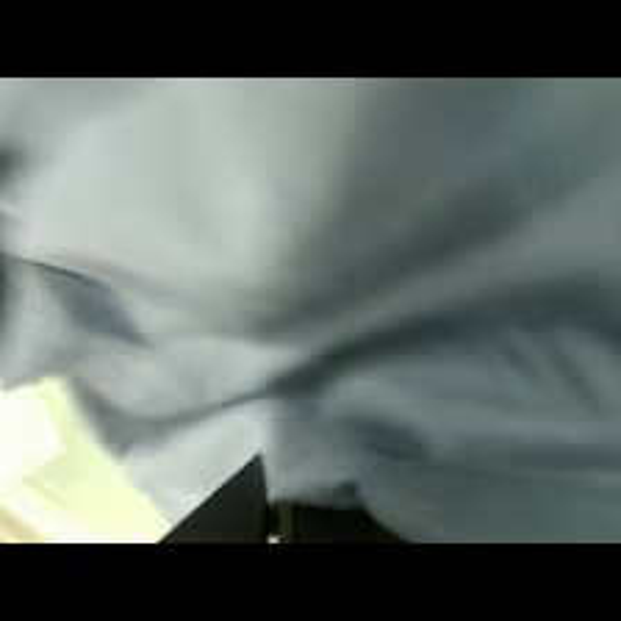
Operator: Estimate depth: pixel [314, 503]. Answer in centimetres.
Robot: 15.3 centimetres
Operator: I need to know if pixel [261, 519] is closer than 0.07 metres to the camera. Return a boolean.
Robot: false
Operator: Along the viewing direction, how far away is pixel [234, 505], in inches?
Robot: 5.9 inches
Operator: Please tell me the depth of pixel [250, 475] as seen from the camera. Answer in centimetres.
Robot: 17.3 centimetres
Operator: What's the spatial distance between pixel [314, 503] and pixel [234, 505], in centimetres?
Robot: 1.9 centimetres
